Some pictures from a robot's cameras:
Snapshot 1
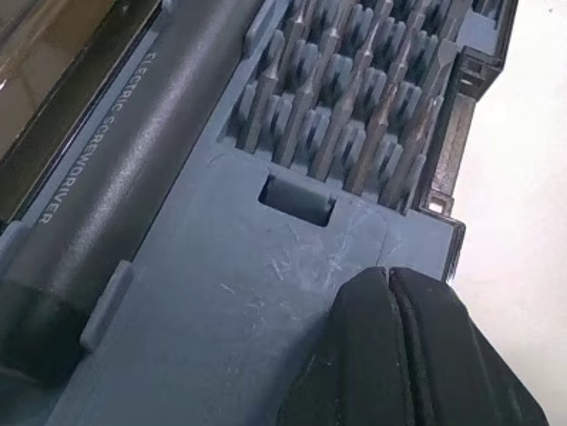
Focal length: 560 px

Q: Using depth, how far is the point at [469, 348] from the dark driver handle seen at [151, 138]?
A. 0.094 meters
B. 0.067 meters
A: B
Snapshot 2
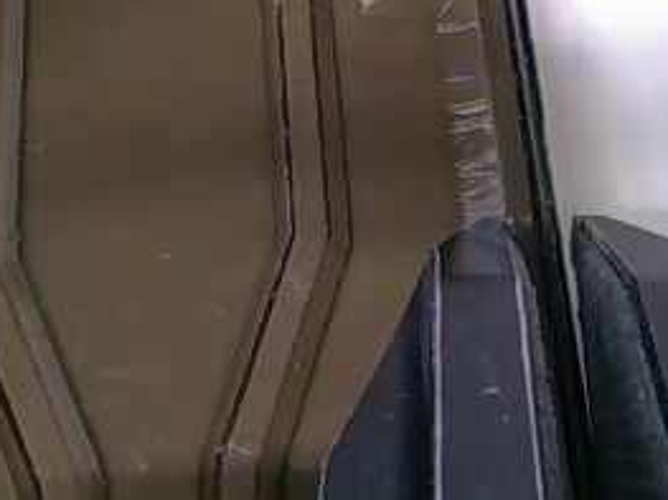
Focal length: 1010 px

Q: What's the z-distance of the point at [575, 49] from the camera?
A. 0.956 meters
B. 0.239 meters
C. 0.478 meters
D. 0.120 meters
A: D
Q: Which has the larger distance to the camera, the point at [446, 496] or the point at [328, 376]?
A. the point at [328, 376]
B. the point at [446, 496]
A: A
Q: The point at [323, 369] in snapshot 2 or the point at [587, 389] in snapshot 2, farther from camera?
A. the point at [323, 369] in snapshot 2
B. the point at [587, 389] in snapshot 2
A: A
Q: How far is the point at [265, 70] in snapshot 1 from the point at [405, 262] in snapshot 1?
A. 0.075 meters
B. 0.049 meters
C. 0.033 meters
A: B
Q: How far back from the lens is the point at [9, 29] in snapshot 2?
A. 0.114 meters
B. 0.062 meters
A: A
